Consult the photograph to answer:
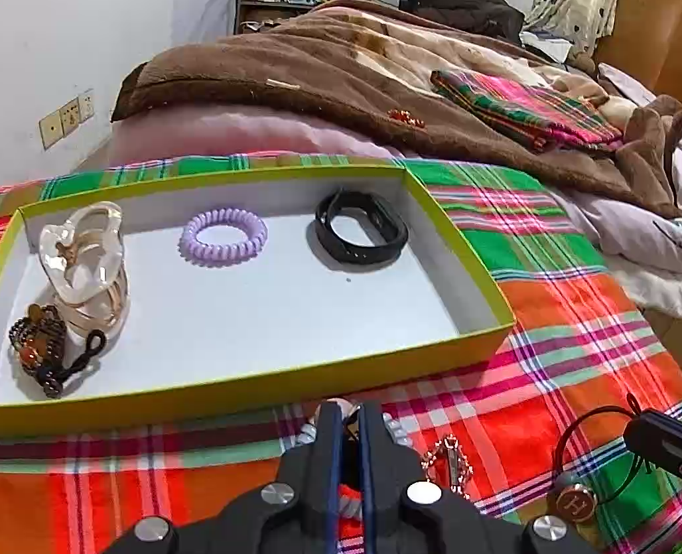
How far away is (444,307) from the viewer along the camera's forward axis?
0.239 metres

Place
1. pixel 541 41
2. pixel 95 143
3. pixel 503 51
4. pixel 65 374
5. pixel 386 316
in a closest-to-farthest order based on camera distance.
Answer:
pixel 65 374, pixel 386 316, pixel 95 143, pixel 503 51, pixel 541 41

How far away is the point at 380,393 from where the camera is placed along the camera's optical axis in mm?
193

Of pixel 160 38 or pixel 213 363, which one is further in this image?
pixel 160 38

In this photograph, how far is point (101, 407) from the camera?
13.7 cm

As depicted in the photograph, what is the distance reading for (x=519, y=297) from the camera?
0.834 ft

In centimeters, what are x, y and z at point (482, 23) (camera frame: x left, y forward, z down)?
(-77.4, 186.1, -143.0)

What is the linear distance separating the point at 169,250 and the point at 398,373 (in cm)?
15.9

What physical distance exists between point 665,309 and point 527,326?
0.500 meters

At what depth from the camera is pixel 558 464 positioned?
0.171 meters

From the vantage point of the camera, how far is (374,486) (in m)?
0.080

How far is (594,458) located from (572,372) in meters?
0.057

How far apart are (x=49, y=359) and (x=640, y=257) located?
70.6 centimetres

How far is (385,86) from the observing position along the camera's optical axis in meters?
0.604

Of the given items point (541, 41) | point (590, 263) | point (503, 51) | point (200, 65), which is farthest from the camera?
point (541, 41)

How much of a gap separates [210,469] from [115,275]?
10.1 cm

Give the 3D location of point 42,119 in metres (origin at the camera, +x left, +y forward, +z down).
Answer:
(0.823, 0.847, -0.454)

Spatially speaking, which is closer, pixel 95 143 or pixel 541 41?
pixel 95 143

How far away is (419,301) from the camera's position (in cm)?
24.0

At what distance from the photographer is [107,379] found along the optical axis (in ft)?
0.563

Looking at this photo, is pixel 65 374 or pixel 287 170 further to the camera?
pixel 287 170

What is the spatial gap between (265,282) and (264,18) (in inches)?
92.23

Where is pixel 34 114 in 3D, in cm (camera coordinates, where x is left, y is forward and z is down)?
(82.2, 80.5, -45.6)
